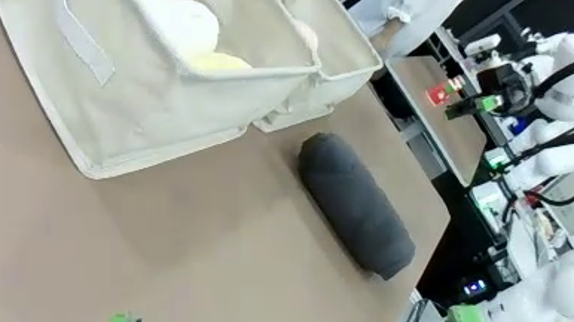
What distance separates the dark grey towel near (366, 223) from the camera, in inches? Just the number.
26.7
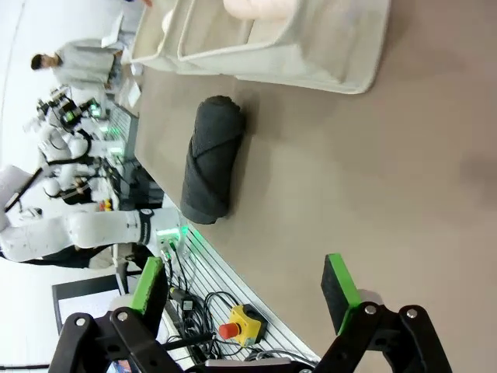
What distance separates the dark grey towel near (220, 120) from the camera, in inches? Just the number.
16.2
